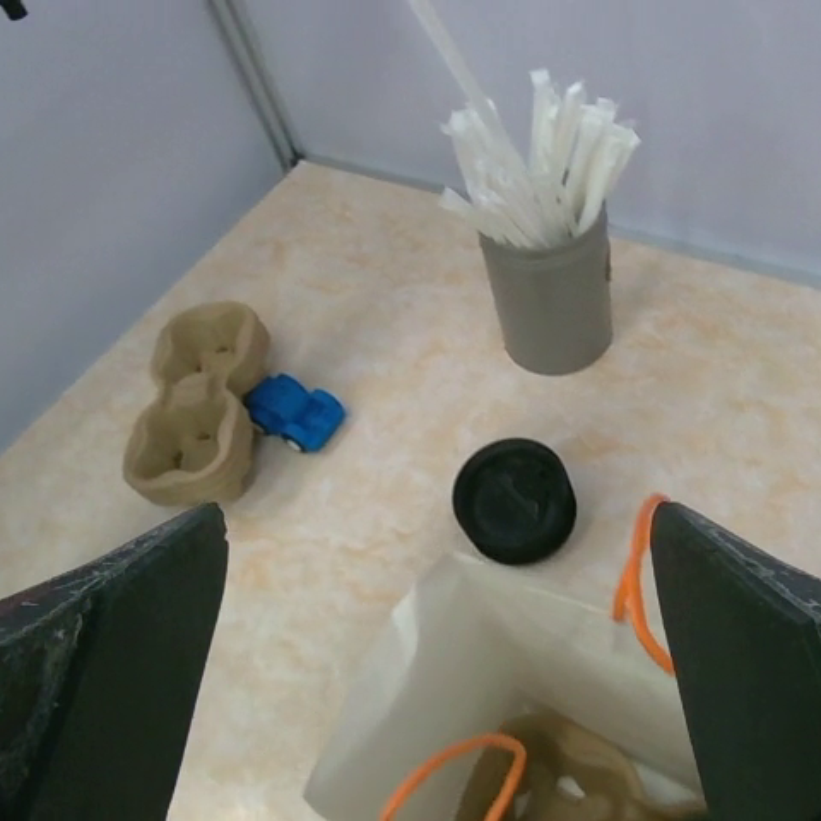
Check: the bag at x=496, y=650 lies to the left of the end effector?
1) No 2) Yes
1) No
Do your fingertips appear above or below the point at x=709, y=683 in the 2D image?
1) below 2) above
2) above
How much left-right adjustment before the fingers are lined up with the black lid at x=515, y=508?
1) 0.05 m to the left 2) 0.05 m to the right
2) 0.05 m to the right
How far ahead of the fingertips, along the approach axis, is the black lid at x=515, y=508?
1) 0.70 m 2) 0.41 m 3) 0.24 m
3) 0.24 m
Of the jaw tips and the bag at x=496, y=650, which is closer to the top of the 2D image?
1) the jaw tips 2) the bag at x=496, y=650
1) the jaw tips
